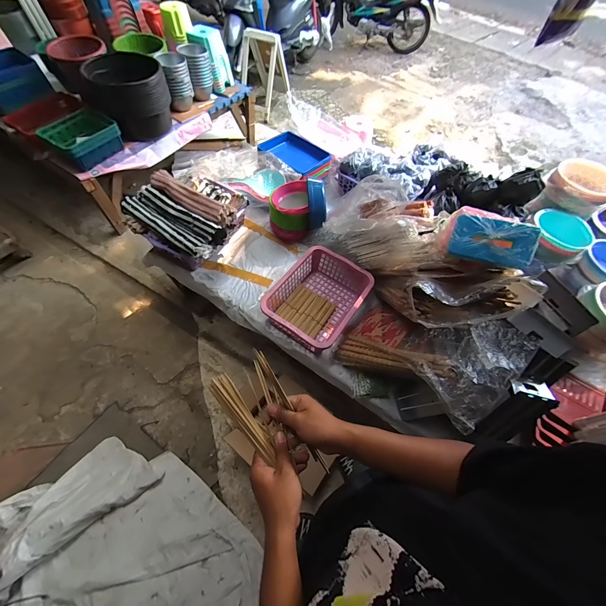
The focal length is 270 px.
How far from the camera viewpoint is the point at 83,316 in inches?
58.63

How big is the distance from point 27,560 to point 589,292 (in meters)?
2.173

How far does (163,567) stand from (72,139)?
81.22 inches

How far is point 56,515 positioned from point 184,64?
224.1 centimetres

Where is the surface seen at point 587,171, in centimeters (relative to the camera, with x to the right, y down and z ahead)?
(127.6, -59.1, 123.0)

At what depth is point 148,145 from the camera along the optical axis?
1.641m

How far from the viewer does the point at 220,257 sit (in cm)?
124.5

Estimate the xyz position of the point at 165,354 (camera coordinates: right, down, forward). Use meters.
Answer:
(-0.709, 0.265, 1.413)

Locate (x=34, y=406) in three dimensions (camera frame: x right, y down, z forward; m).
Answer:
(-1.227, 0.475, 1.254)

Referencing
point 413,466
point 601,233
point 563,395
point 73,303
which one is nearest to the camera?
point 413,466

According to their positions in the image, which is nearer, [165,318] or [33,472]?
[33,472]

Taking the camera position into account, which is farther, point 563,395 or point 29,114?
point 29,114

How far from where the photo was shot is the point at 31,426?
3.931 feet

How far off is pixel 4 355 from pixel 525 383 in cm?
219.6

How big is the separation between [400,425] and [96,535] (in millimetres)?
1169

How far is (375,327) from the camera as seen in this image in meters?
1.017

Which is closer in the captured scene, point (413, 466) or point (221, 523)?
point (413, 466)

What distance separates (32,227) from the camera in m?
1.777

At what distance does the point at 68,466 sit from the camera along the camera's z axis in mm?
1103

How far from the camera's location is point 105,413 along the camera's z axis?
4.052ft

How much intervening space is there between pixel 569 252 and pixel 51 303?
2.513 m

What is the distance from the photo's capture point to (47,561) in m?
0.934

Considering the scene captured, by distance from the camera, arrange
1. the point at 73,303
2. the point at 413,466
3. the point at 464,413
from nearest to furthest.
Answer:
the point at 413,466 < the point at 464,413 < the point at 73,303
